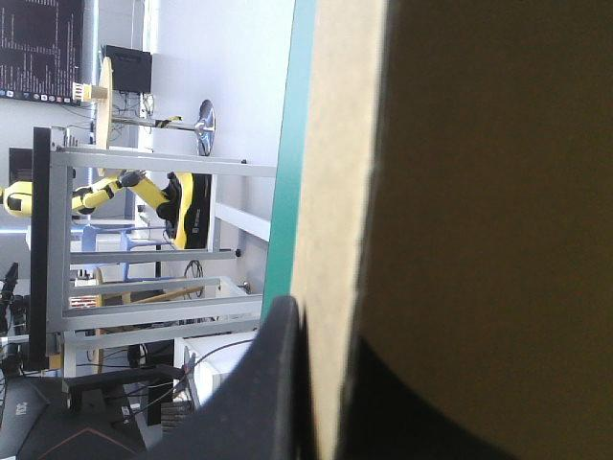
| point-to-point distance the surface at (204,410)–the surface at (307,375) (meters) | 0.03 |
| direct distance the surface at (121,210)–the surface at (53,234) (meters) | 2.91 |
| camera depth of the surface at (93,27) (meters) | 4.22 |
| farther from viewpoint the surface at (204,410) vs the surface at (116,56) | surface at (116,56) |
